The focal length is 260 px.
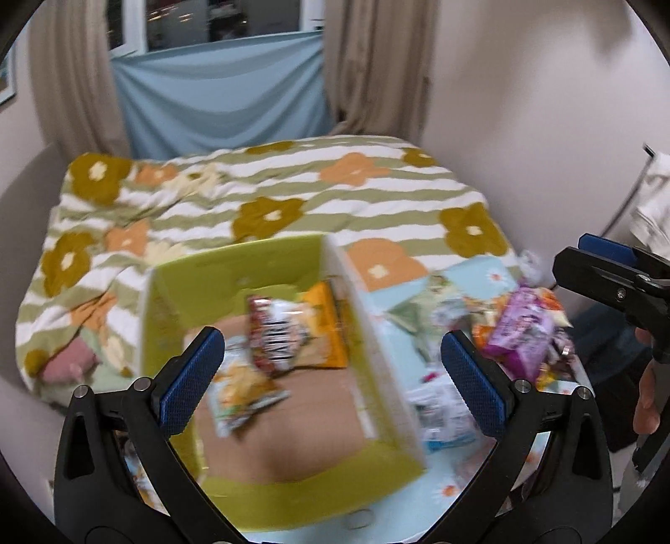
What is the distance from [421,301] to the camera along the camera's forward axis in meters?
0.36

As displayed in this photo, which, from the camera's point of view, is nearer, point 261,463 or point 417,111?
point 261,463

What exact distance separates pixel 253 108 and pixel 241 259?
4.202ft

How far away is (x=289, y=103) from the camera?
1.28m

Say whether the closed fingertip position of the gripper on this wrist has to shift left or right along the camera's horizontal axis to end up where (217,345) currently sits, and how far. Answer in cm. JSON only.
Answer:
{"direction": "left", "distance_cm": 4.9}

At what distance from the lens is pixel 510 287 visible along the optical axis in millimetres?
463

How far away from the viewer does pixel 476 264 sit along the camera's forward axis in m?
0.51

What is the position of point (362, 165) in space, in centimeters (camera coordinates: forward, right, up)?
(104.2, 11.7, 40.0)

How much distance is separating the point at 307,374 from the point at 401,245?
545 millimetres

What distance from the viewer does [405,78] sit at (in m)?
1.20

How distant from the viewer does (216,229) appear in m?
0.77

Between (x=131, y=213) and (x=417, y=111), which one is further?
(x=417, y=111)

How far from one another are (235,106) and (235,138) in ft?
0.67

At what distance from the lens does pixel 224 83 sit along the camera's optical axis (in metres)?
1.04

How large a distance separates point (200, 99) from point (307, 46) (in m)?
0.65

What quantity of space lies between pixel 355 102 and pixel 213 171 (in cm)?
79.8

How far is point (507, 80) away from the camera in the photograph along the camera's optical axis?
2.442ft

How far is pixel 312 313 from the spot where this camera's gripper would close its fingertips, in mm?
228

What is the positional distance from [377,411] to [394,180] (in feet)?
2.97

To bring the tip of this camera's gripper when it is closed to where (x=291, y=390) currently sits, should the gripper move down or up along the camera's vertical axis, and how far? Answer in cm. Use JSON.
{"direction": "down", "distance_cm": 14.3}

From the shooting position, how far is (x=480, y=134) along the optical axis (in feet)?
3.40

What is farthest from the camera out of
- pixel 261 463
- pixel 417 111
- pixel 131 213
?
pixel 417 111

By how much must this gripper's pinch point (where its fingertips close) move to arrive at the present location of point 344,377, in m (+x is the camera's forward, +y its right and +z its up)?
(0.204, 0.013, -0.130)

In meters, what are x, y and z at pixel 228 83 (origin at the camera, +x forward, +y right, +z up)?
(1.048, -0.567, 0.933)

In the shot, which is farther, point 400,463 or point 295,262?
point 295,262

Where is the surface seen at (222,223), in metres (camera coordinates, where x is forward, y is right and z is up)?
(0.786, -0.370, 0.119)

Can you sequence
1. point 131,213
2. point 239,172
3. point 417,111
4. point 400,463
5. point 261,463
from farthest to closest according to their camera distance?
point 417,111 > point 239,172 > point 131,213 > point 261,463 > point 400,463
